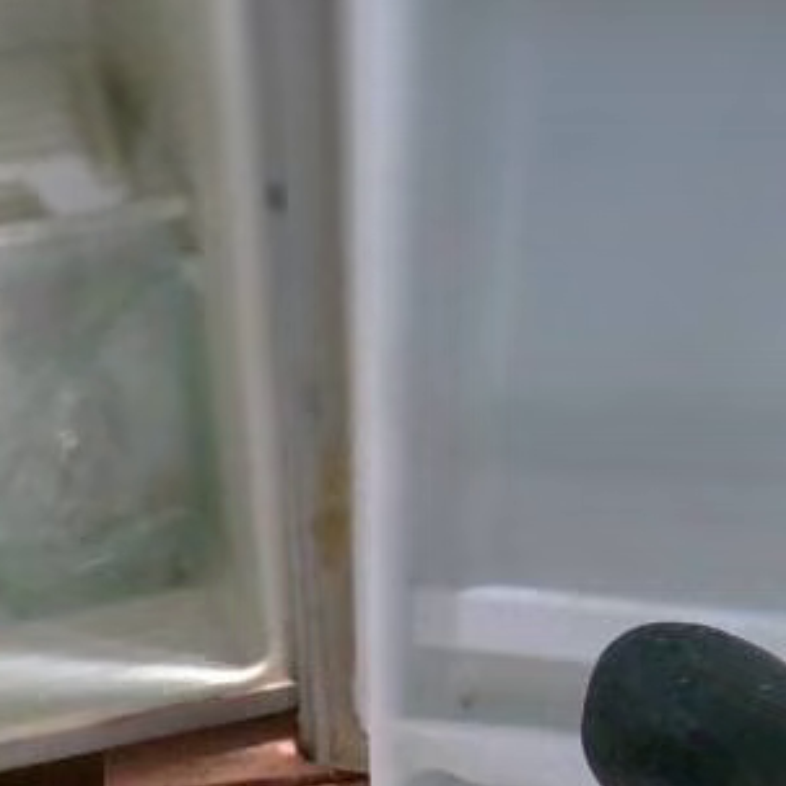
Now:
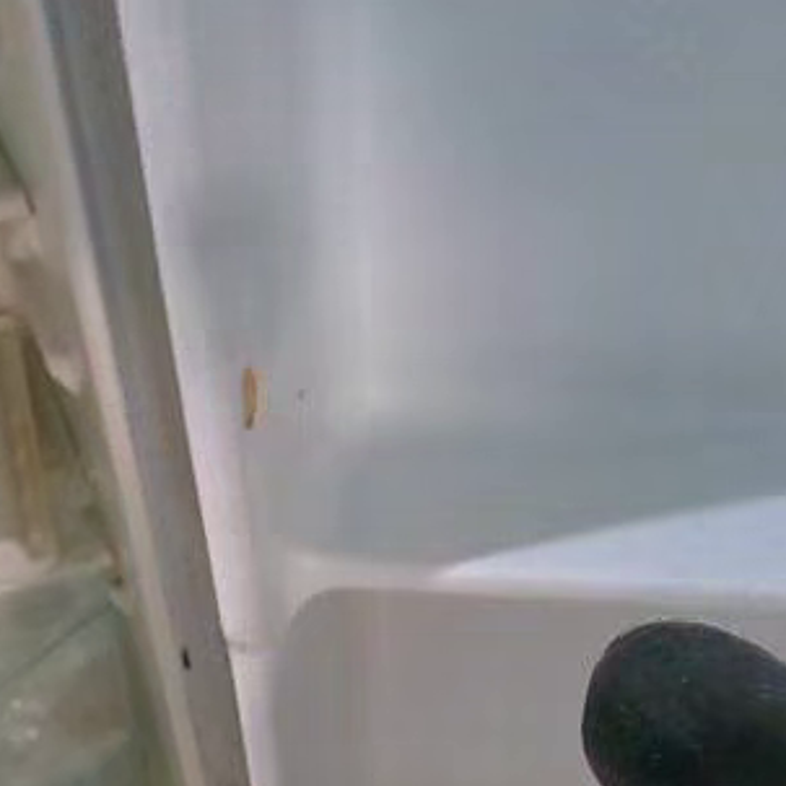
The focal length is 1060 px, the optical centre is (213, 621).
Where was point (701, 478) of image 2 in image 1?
out of view
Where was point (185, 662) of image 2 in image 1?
[274, 204]
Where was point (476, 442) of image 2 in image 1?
out of view
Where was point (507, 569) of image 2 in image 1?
out of view
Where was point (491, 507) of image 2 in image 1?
out of view
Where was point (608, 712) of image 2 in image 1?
on the gripper
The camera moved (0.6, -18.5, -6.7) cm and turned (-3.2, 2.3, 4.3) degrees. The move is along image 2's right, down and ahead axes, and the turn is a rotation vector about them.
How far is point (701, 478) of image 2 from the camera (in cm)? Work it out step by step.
Match in image 1: out of view, so can't triangulate
Depth by eye: about 26.9 cm
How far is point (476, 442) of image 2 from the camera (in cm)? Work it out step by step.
Match in image 1: out of view, so can't triangulate
Depth by eye: about 28.8 cm
